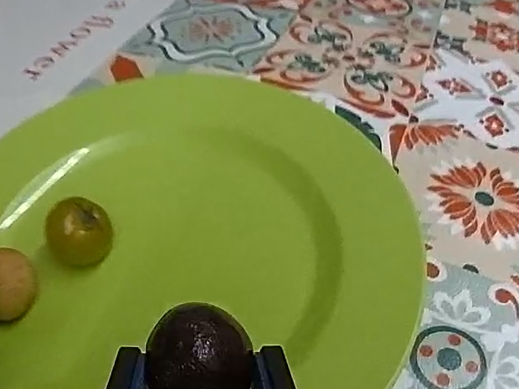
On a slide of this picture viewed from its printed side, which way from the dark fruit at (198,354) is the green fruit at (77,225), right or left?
Left
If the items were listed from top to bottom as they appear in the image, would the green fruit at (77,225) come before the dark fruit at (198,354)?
Yes
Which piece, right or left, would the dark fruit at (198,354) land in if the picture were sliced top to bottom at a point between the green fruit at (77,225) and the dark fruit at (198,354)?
Right
